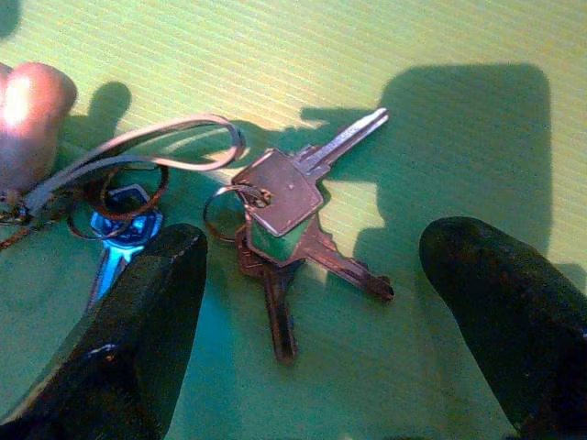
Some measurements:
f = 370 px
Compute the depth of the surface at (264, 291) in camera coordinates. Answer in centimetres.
The image puts the surface at (264, 291) at a depth of 10.4 cm.
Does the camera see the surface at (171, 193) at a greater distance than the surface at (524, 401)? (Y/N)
Y.
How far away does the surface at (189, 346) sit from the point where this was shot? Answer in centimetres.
From the lens, the surface at (189, 346) is about 8.5 cm away.
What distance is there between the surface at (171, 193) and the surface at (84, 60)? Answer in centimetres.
The surface at (84, 60) lies at a distance from the surface at (171, 193) of about 4.9 cm.
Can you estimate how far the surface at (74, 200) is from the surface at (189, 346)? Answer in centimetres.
The estimated distance from the surface at (74, 200) to the surface at (189, 346) is 5.3 cm.
